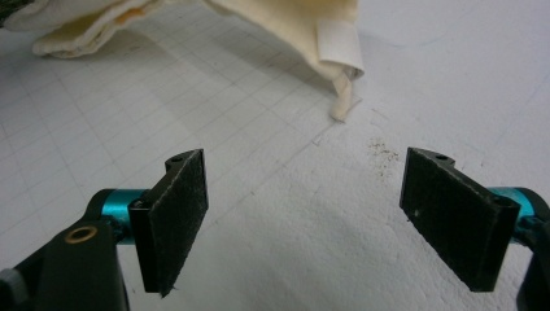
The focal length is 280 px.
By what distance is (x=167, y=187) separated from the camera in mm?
75

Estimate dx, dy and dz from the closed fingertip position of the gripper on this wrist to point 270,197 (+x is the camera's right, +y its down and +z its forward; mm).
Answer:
(-11, 16, 36)

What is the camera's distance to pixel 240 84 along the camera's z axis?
0.667 feet

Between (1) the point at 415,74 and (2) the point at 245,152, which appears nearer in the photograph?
(2) the point at 245,152

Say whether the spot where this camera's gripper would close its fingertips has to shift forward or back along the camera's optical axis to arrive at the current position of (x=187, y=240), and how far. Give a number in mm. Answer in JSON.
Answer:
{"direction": "back", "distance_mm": 28}

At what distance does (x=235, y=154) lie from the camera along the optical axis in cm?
16.7

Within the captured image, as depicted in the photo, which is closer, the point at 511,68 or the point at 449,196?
the point at 449,196

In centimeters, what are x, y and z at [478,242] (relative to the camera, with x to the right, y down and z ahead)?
(5.0, 2.2, 6.8)

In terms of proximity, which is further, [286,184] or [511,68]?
[511,68]

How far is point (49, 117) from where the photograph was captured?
0.666ft

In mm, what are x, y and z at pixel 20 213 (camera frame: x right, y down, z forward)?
(-143, 33, 158)

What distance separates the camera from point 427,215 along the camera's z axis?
0.09 meters

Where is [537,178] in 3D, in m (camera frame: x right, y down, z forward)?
(0.132, 0.012, 0.141)

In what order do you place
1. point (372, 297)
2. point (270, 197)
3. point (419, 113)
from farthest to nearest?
point (419, 113), point (270, 197), point (372, 297)

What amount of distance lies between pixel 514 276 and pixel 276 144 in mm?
125

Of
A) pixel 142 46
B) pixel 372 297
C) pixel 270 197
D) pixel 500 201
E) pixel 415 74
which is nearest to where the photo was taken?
pixel 500 201

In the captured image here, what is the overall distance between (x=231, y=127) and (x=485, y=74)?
6.77 inches

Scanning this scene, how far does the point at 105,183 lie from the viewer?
6.47 inches

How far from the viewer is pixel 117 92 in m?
0.21

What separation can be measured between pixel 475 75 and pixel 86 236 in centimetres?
22.7

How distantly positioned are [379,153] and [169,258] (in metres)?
0.12

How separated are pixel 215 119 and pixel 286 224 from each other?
86 millimetres

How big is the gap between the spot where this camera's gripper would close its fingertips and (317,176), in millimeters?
43

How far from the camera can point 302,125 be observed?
176 millimetres

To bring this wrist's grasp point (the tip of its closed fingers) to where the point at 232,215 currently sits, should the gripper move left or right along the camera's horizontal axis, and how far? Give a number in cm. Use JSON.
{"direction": "left", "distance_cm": 3.0}

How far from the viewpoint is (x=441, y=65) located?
0.640 feet

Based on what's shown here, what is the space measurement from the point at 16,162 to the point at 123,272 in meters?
0.12
